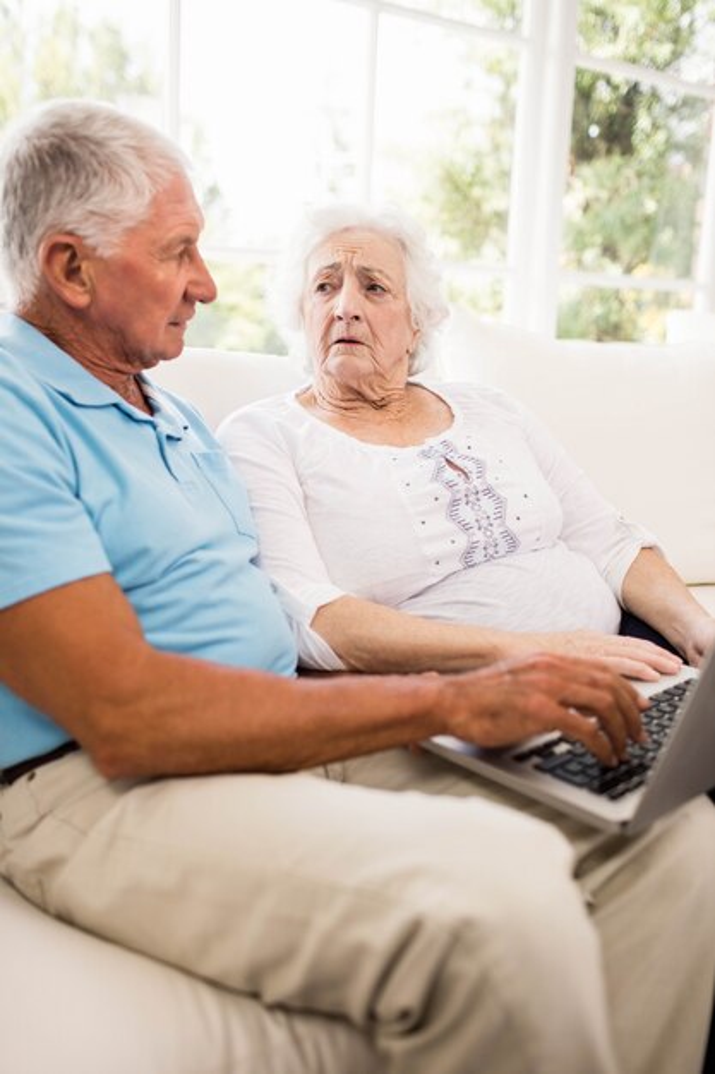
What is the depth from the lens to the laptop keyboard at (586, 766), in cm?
95.7
